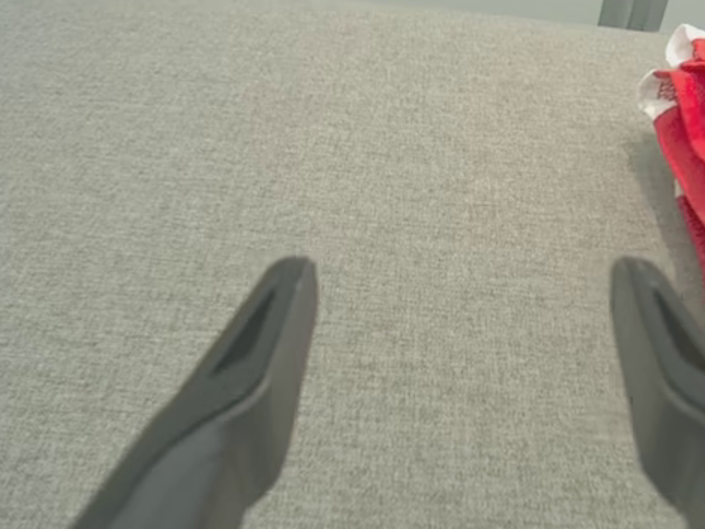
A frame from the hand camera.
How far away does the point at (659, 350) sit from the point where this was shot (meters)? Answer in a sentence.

Its depth is about 0.082 meters.

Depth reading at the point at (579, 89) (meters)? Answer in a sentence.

That's 0.337 meters.

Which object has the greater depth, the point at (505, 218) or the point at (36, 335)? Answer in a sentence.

The point at (505, 218) is farther.

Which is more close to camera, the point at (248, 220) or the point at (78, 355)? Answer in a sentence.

The point at (78, 355) is the nearer one.

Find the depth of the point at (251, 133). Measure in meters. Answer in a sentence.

It's 0.296 meters away.

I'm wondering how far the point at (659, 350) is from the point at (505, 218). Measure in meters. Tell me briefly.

Roughly 0.179 meters.

